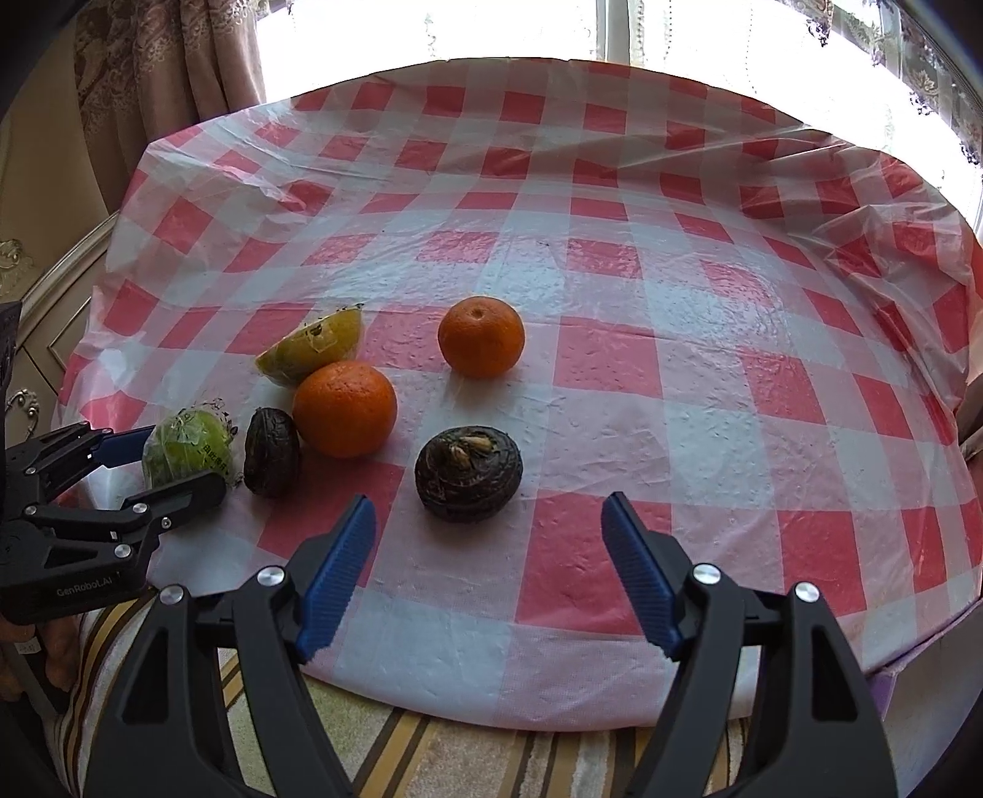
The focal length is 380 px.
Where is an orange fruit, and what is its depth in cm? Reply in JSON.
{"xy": [346, 402], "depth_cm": 14.0}
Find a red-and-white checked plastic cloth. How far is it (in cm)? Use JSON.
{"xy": [745, 298], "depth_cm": 23.2}
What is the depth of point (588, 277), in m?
0.24
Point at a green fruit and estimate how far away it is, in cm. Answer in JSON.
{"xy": [189, 441], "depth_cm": 13.7}
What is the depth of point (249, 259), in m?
0.32
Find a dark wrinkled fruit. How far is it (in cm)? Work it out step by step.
Pixel: (469, 469)
Endpoints: (415, 474), (521, 474)
Span in pixels = 521 - 415 = 106 px
True span ≈ 4.0 cm
Distance from the camera = focal length * true span / span in pixels = 380 * 4.0 / 106 = 14.3 cm
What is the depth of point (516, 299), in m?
0.23
